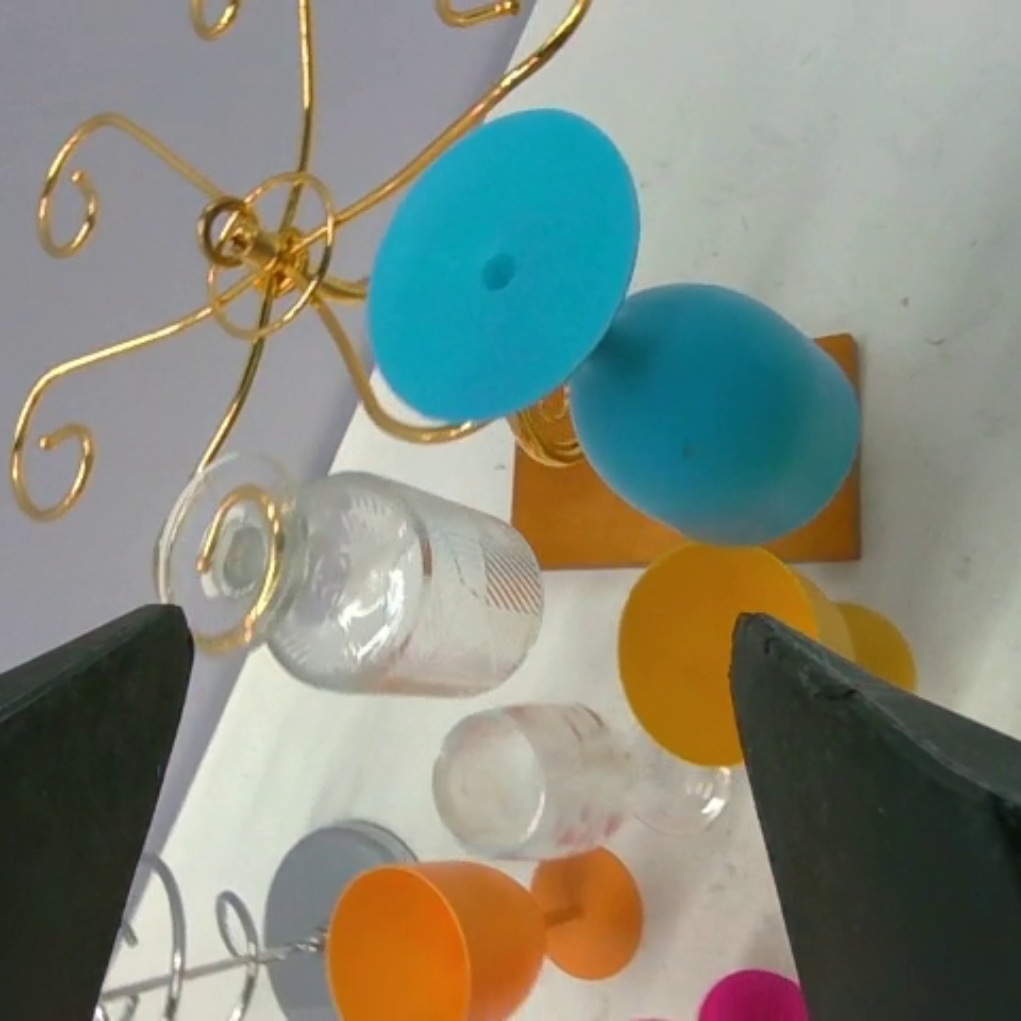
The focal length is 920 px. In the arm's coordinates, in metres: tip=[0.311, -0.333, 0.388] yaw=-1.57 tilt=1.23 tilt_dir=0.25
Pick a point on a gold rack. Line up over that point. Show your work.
Gold rack: at (264, 256)
Going straight down, the gripper lands at: (933, 724)
Gap right in the picture ≈ -0.120 m
Gap up in the picture ≈ 0.134 m
Picture right, in the arm's axes = (cos(yaw), sin(yaw)) = (cos(-1.57), sin(-1.57)) = (0.001, -1.000)
Picture up, in the arm's axes = (-sin(yaw), cos(yaw)) = (1.000, 0.001)
Move = gap right × picture right + gap up × picture up = -0.120 × (0.001, -1.000) + 0.134 × (1.000, 0.001) = (0.134, 0.120) m
Goal = tip + move = (0.311, -0.333) + (0.134, 0.120) = (0.445, -0.213) m
Length of the move = √(0.134² + 0.120²) = 0.180 m
Lined up to begin with (within 0.02 m)? 0.180 ≥ 0.02, so no
